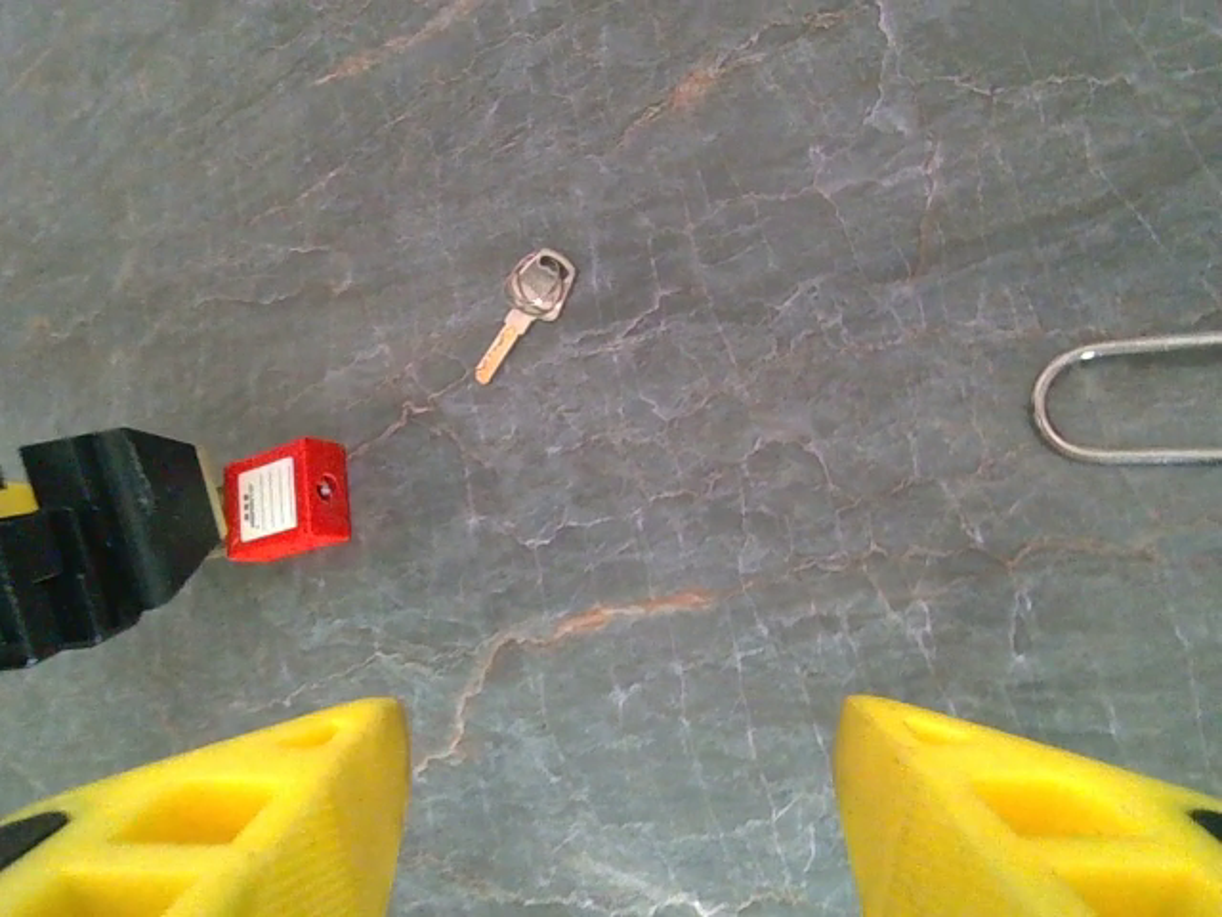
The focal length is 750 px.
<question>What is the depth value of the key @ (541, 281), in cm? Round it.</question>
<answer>26 centimeters.</answer>
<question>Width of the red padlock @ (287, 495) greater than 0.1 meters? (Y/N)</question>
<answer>N.</answer>
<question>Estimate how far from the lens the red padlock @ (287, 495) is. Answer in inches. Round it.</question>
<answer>11 inches.</answer>
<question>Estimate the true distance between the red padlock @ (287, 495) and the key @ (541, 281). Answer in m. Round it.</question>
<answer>0.12 meters.</answer>
